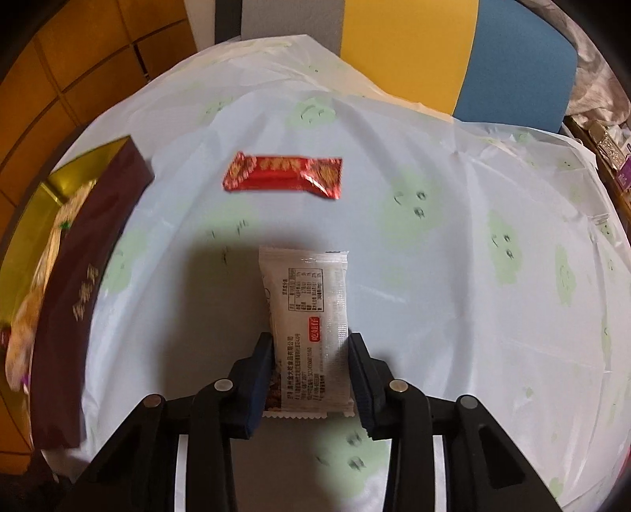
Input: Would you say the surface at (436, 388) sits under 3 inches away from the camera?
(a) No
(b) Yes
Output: a
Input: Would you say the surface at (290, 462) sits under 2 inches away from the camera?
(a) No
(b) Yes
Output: a
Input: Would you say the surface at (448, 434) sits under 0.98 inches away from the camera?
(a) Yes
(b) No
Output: b
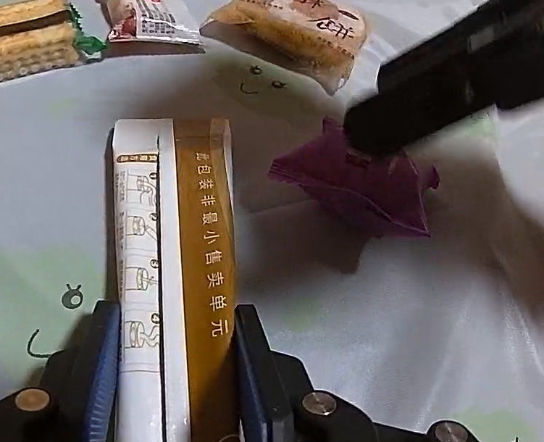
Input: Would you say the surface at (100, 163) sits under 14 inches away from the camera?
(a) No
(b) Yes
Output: b
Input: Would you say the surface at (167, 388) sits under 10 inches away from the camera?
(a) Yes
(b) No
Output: a
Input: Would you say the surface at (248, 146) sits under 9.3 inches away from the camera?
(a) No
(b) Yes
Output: b
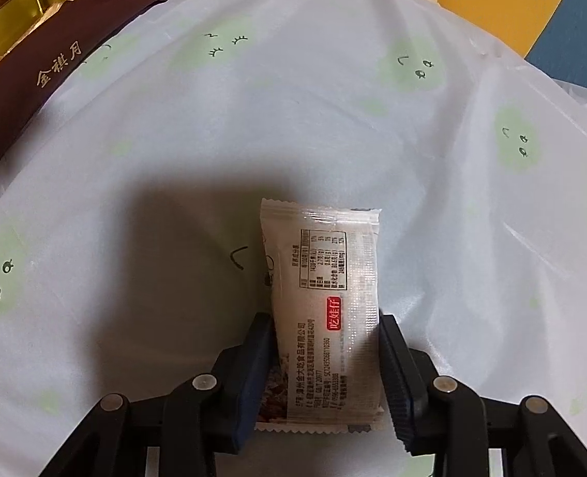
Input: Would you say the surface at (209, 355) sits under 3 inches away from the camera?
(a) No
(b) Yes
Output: a
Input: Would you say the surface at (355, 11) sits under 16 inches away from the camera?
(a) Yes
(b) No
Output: a
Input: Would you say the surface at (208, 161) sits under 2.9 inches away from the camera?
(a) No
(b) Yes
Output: a
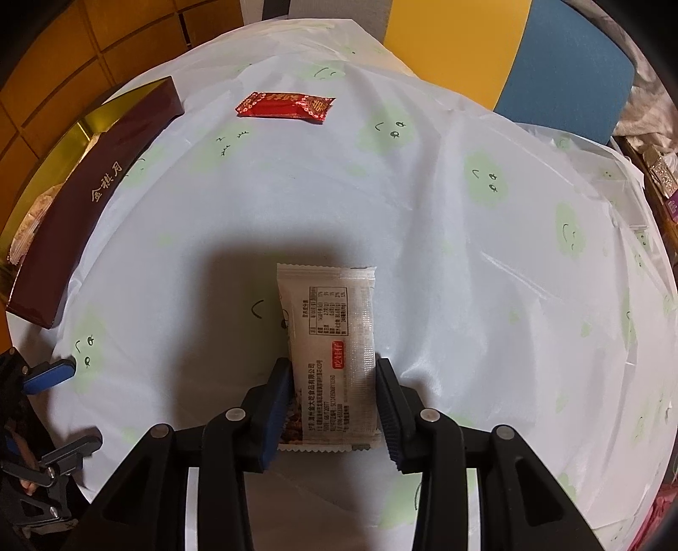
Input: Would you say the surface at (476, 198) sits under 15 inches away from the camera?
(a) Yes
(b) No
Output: a
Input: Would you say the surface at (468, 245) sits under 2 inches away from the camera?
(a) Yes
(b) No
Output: b
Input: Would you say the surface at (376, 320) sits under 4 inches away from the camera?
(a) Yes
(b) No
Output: b
